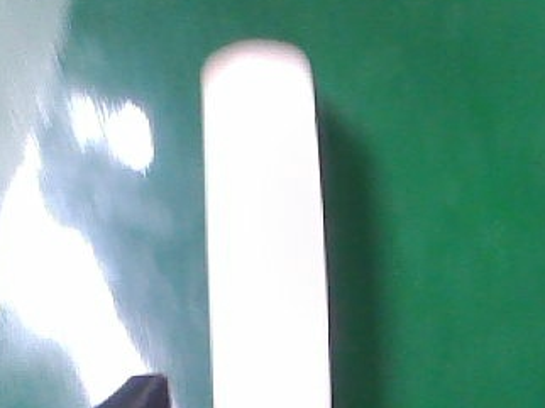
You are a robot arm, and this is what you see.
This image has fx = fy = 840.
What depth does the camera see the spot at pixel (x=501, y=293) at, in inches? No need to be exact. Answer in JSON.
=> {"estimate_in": 13}
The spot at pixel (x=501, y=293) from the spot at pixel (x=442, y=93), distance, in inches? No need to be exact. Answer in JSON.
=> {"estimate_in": 3}
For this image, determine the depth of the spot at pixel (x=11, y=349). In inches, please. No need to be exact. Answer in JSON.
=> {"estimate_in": 13}
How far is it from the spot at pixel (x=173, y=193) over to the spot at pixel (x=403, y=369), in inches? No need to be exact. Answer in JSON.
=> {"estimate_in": 5}
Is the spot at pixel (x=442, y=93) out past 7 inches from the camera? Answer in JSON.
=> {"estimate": true}
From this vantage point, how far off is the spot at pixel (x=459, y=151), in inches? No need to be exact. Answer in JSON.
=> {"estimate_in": 13}
